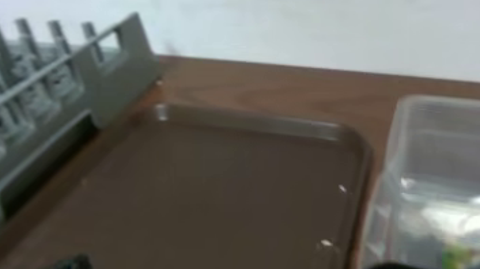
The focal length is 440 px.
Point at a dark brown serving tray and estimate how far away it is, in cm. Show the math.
Location: (210, 211)
Edge pixels: (33, 229), (345, 267)
Apparent span = √((345 − 33)² + (267 − 229)²) = 314 px
Physical span ≈ 28.4 cm
Distance from the camera = focal length × physical span ÷ apparent span = 440 × 28.4 ÷ 314 = 39.8 cm
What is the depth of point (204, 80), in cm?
63.2
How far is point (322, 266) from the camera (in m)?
0.358
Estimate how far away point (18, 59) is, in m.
0.680
